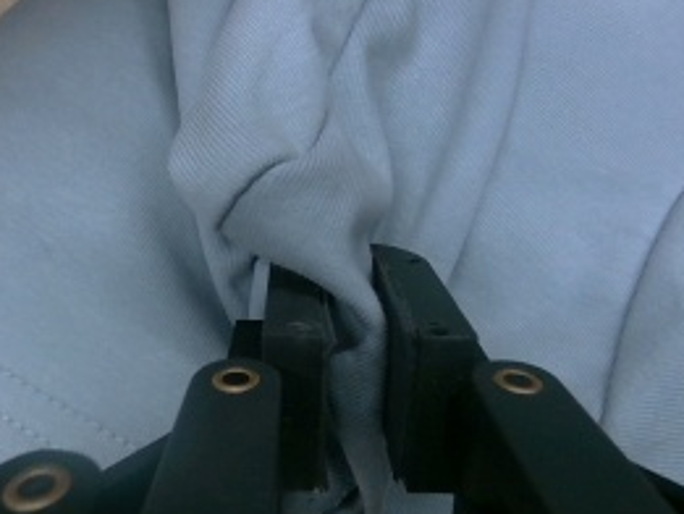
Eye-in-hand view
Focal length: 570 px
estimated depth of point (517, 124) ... 5 inches
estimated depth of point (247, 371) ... 3 inches
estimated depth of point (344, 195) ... 4 inches
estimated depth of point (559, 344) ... 4 inches
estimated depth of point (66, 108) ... 5 inches
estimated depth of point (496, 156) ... 5 inches
